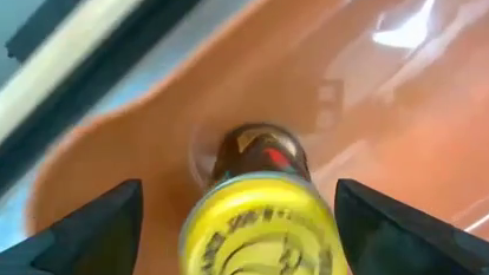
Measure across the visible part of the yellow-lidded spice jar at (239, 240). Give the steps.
True size ≈ 4.3 cm
Opposite edges: (180, 263), (329, 207)
Size in the image = sqrt((329 - 180)^2 + (263 - 207)^2) = 159 px
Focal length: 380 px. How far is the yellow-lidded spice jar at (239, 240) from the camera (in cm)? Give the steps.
Depth = focal length * true size / size in the image = 380 * 4.3 / 159 = 10.3 cm
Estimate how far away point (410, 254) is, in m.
0.072
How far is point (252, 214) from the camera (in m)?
0.100
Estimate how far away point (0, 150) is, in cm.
22.1
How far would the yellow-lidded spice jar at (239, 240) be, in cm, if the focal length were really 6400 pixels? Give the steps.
Depth = focal length * true size / size in the image = 6400 * 4.3 / 159 = 173.1 cm
